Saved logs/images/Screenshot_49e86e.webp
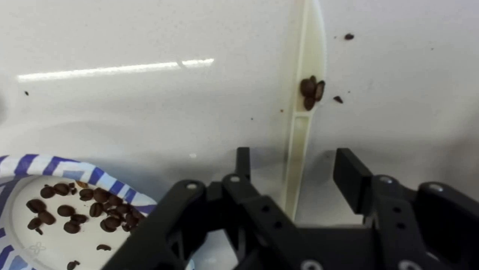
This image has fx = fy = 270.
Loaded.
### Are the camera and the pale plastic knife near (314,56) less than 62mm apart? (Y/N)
N

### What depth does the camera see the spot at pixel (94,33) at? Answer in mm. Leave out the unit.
143

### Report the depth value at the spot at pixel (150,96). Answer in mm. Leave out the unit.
157

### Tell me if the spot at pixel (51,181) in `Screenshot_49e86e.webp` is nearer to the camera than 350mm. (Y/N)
Y

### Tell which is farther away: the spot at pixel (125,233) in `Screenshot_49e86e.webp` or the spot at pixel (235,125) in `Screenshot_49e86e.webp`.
spot at pixel (125,233) in `Screenshot_49e86e.webp`

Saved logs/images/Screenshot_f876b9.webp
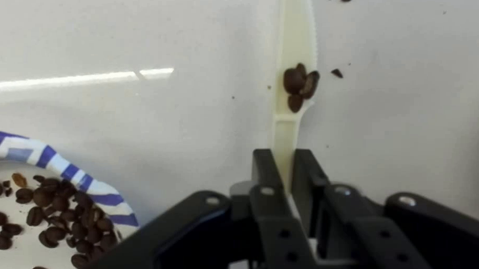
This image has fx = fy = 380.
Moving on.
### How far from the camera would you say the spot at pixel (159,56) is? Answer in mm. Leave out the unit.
180

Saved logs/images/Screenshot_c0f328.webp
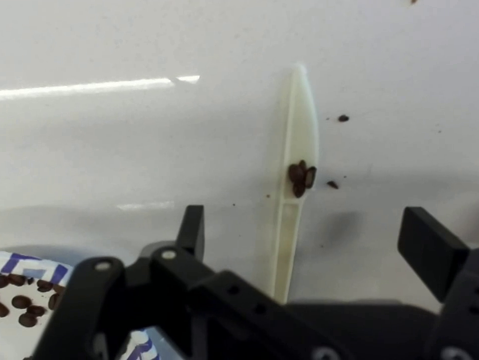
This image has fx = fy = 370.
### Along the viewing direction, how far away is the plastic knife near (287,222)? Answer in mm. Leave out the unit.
196

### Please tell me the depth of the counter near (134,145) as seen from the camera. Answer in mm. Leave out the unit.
176

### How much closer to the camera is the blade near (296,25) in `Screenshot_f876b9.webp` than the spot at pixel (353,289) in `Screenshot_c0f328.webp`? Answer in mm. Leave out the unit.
66

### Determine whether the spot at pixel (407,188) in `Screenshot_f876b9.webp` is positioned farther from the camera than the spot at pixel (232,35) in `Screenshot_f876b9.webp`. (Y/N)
Y

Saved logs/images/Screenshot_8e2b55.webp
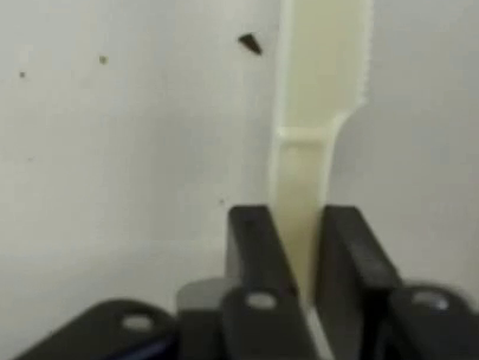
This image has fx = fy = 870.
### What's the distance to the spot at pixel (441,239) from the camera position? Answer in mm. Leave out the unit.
221

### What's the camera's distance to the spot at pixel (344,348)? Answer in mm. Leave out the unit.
149

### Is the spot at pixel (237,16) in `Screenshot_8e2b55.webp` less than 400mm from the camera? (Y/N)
Y

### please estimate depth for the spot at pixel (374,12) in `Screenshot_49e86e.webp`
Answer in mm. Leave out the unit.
142

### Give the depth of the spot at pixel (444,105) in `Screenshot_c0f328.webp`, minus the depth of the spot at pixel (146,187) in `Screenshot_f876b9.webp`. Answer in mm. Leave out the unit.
-27

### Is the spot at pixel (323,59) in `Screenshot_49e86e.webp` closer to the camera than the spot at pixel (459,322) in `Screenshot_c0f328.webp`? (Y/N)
N

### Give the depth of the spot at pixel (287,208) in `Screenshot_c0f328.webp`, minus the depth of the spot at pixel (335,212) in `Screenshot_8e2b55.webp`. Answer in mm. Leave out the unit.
27

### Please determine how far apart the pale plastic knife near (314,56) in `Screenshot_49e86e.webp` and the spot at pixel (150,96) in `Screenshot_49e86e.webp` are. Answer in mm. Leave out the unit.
94

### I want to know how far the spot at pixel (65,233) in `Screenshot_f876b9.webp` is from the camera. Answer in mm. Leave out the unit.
198

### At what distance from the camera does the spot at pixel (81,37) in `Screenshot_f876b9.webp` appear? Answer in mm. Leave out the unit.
174

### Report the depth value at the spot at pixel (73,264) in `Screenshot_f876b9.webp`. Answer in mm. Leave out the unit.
203

